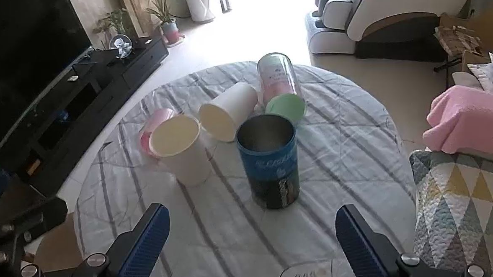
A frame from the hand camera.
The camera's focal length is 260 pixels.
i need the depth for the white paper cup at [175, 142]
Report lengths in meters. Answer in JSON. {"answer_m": 0.340}
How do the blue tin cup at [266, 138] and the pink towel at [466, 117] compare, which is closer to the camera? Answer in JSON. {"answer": "blue tin cup"}
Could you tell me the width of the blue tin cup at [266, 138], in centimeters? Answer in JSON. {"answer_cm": 5.9}
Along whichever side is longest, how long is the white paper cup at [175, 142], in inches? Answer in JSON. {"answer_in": 3.9}
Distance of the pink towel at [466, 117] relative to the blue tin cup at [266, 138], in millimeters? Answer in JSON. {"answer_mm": 685}
